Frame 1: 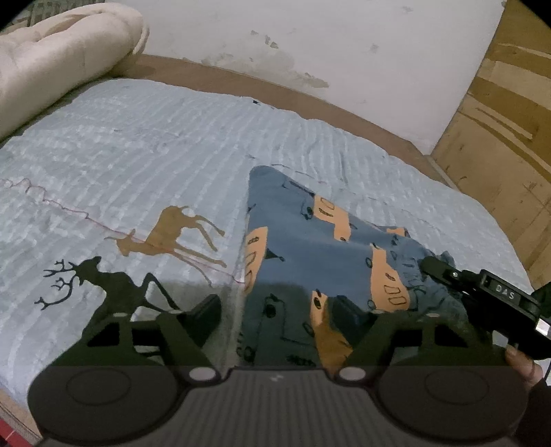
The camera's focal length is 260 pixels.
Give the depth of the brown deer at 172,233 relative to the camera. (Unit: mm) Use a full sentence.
The range from the camera to the brown deer at 172,233 is 188mm.
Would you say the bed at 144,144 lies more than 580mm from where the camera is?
No.
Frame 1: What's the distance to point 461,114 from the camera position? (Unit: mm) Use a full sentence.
The range from the camera to point 461,114 is 1027mm.
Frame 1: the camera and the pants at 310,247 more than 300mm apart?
No.
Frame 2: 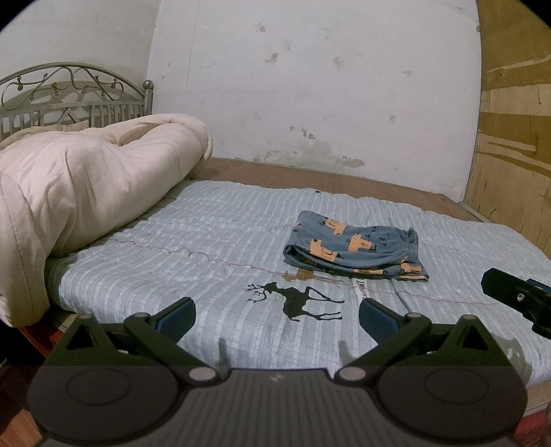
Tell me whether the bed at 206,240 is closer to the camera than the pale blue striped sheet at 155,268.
No.
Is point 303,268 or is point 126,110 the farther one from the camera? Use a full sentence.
Between point 303,268 and point 126,110, the one lying at greater depth is point 126,110.
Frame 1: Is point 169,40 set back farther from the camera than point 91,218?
Yes.
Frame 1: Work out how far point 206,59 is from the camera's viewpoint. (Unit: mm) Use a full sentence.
Point 206,59 appears at a camera distance of 1091mm.
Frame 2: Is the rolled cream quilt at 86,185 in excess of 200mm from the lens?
Yes.
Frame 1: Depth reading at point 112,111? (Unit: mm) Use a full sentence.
The depth of point 112,111 is 326mm.
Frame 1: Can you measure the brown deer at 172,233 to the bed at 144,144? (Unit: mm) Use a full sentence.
In the real scene, the brown deer at 172,233 and the bed at 144,144 are separated by 171mm, point to point.
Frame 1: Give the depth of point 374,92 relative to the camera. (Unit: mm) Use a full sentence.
Measured from the camera, point 374,92 is 1128mm away.
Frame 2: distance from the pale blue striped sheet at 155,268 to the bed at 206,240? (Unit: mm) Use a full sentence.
From the pale blue striped sheet at 155,268 to the bed at 206,240 it is 115mm.
